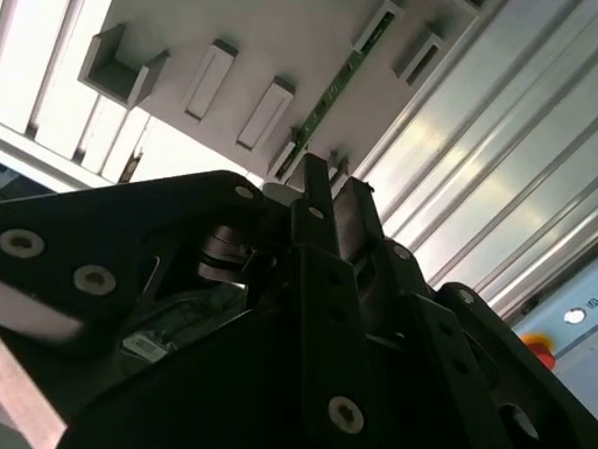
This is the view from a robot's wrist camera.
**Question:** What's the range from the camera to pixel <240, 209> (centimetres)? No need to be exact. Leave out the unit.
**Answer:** 11

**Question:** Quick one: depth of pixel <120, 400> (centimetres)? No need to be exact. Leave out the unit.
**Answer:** 6

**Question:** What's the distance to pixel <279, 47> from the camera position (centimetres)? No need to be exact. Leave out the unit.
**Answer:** 31

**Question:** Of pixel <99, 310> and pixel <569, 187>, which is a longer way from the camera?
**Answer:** pixel <569, 187>

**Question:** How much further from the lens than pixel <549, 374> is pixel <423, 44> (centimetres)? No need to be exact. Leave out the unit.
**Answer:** 18

